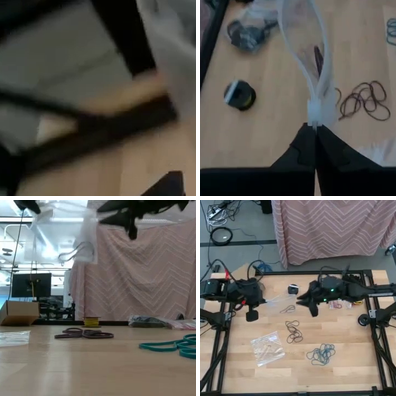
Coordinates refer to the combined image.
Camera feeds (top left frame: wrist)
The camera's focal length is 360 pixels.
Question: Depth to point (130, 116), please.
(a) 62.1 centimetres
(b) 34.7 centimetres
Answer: a

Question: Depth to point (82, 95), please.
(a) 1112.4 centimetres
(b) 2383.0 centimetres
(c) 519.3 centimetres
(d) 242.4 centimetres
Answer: d

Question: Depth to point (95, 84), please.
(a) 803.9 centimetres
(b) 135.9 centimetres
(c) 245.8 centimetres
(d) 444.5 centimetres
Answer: c

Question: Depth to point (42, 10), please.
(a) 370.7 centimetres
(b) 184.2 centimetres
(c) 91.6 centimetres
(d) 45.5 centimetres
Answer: c

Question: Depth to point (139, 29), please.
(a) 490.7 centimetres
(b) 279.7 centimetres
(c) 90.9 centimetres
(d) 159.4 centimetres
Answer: c

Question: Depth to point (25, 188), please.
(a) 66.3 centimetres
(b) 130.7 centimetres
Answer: a

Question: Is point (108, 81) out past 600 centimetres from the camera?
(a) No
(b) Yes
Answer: a

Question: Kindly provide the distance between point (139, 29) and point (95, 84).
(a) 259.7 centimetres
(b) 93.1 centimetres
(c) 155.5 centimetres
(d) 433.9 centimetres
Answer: c

